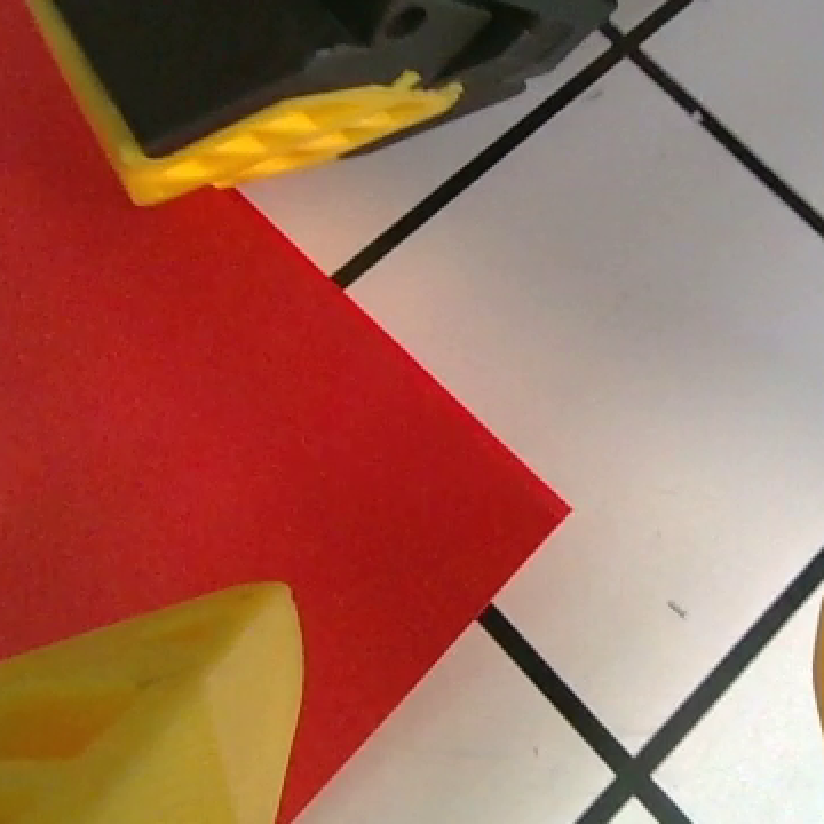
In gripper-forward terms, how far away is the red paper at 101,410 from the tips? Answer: 0.068 m.
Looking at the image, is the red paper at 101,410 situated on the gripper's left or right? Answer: Left.
